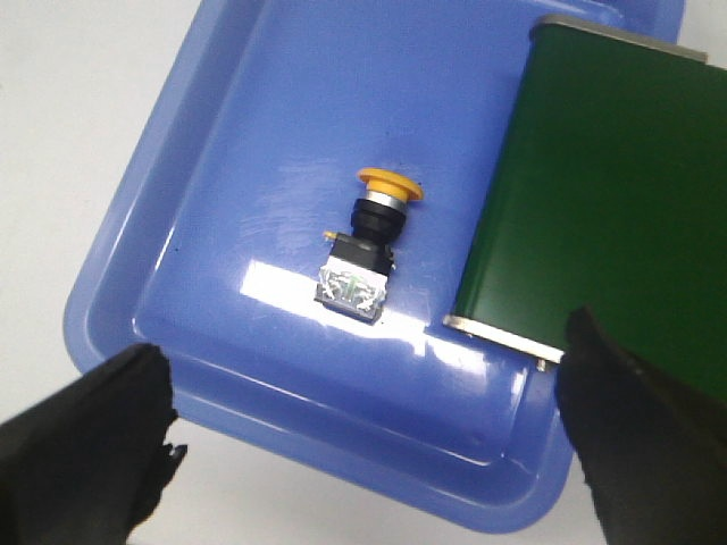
> What distance separates the button at (366, 244) from the camera? I need it in inches. Answer in JSON.
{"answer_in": 11.3}
> Which is nearest the camera out of the blue tray at (205, 170) and the green belt at (602, 194)? Answer in JSON.
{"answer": "green belt"}
> Estimate the distance from the camera to point (88, 417). I need it in inches. Answer in JSON.
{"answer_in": 2.9}
> Please estimate how far the button at (366, 244) lies from the green belt at (602, 194). I need it in inches. Answer in JSON.
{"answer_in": 4.5}
> Give me the depth of point (423, 411). I need it in inches. Answer in JSON.
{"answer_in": 11.7}
> How far are point (423, 411) and point (88, 417) from each other? I need it in inches. Answer in JSON.
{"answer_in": 9.6}
> What's the camera's distance to point (111, 408)? I need it in inches. Answer in JSON.
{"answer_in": 3.1}
> How far away from the viewer does point (558, 429) sit? I need it in inches. Answer in JSON.
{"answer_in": 10.7}
